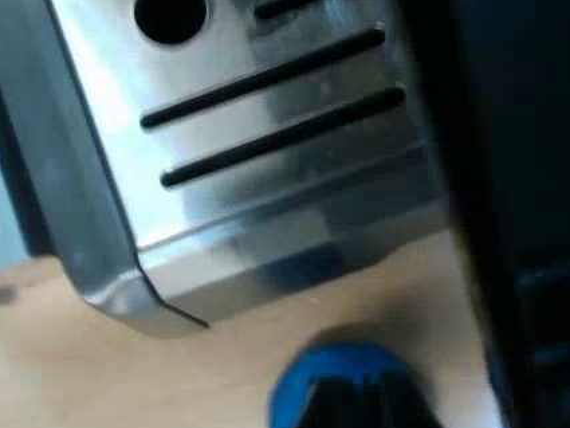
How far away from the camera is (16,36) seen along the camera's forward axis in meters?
0.217

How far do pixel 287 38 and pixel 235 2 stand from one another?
16 mm

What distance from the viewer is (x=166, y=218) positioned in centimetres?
21.0

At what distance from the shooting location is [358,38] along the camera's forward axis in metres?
0.204

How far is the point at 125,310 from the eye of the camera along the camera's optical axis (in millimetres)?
216

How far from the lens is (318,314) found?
0.258m

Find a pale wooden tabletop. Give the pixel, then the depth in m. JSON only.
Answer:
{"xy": [47, 421], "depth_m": 0.271}

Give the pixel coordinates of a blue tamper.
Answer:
(305,379)

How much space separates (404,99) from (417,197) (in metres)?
0.025

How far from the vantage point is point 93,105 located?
21.4cm

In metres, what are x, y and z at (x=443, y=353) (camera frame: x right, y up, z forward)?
(0.050, -0.044, 0.251)

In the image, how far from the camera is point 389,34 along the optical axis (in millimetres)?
204

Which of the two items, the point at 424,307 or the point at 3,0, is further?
the point at 424,307

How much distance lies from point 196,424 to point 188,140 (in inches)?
3.99

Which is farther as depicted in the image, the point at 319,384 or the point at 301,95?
the point at 301,95

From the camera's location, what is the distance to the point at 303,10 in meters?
0.207

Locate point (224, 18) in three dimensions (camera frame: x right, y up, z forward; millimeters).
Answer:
(-15, 49, 210)

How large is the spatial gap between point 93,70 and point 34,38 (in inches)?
0.67

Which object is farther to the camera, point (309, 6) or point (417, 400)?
point (309, 6)
